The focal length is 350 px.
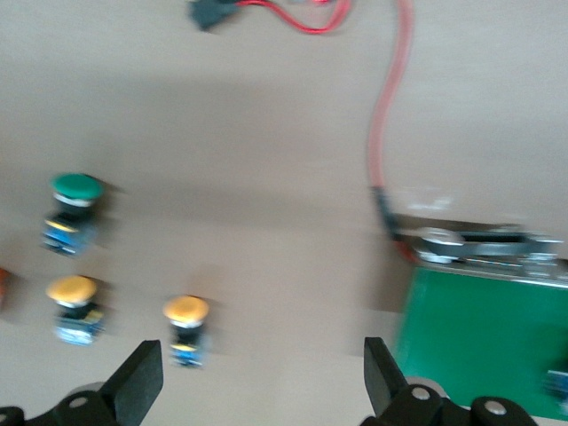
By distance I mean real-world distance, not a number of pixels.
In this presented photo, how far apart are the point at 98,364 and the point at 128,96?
353 millimetres

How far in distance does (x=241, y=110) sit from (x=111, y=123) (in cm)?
12.5

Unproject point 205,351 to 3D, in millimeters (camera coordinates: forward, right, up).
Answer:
(428, -102, -168)

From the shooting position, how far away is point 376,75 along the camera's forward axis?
28.7 centimetres

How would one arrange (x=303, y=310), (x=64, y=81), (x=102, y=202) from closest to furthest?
1. (x=64, y=81)
2. (x=102, y=202)
3. (x=303, y=310)

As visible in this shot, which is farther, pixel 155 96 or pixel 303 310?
pixel 303 310

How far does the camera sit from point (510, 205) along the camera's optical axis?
32.4cm

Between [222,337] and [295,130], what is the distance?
0.26 meters

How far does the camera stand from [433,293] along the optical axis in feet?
0.95

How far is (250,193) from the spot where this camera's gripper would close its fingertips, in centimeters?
19.5

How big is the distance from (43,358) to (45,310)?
87 millimetres

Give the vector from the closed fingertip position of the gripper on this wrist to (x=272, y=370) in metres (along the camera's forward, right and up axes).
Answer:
(0.268, -0.007, -0.132)

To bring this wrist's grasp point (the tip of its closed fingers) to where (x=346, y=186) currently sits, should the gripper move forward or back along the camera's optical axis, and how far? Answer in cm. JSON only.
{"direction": "forward", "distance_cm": 16.4}

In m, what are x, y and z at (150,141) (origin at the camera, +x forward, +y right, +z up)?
(0.324, -0.129, 0.071)

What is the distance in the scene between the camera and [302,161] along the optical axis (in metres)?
0.32

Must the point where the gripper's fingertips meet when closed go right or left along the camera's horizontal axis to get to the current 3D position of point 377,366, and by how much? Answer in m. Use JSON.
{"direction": "right", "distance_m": 0.044}

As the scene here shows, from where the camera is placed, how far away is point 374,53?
0.28 meters

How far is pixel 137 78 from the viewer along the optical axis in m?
0.30

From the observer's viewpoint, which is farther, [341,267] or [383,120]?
[341,267]

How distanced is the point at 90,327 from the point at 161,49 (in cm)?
31.3

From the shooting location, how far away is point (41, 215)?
366 mm

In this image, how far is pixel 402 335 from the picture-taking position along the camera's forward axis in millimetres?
316

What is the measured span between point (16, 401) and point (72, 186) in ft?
1.27

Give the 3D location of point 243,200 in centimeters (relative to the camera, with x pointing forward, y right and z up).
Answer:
(34.1, -4.3, 1.6)

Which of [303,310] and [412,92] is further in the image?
[303,310]

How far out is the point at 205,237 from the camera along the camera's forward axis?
0.36m

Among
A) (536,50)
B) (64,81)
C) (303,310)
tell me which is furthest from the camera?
(303,310)
